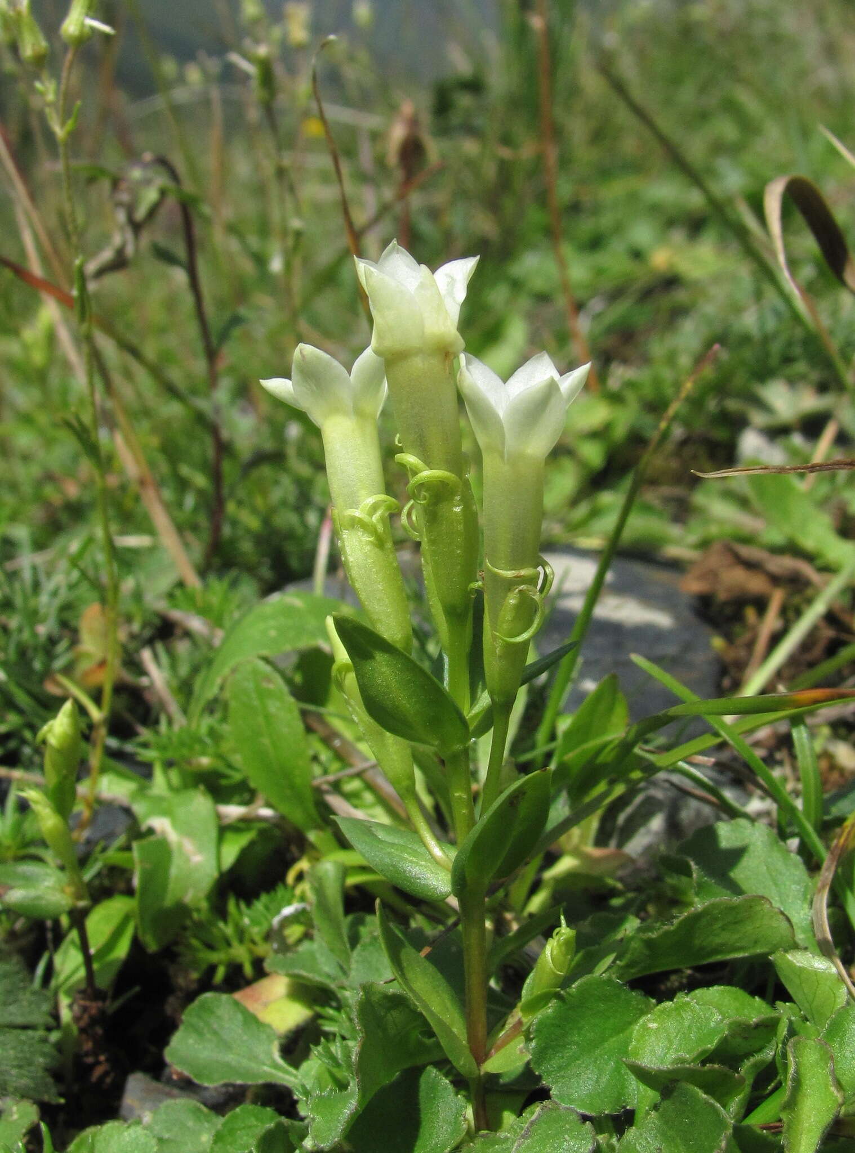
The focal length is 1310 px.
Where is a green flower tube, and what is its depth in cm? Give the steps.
Location: (430, 429)
Edges: (398, 246), (464, 706)
Size in the image = sqrt((464 - 398)**2 + (706 - 246)**2) = 465 px
True size ~ 3.4 cm
Depth = focal length * true size / size in the image = 1310 * 3.4 / 465 = 9.6 cm
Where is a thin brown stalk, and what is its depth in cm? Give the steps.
Location: (206, 356)
Edges: (169, 159), (210, 561)
Size in the image = sqrt((210 - 169)**2 + (561 - 159)**2) = 404 px
True size ~ 5.6 cm
Depth = focal length * true size / size in the image = 1310 * 5.6 / 404 = 18.2 cm
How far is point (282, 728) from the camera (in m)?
0.135
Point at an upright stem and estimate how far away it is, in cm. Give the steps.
Location: (103, 481)
Edges: (68, 52), (89, 820)
Size in the image = sqrt((89 - 68)**2 + (820 - 52)**2) = 768 px
True size ~ 8.0 cm
Depth = focal length * true size / size in the image = 1310 * 8.0 / 768 = 13.6 cm
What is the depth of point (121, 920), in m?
0.132
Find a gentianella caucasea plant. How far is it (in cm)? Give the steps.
Location: (449, 589)
Edges: (393, 244), (477, 1122)
Size in the image = sqrt((477 - 393)**2 + (1122 - 244)**2) = 882 px
True size ~ 6.5 cm
Depth = focal length * true size / size in the image = 1310 * 6.5 / 882 = 9.7 cm
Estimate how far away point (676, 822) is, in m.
0.133
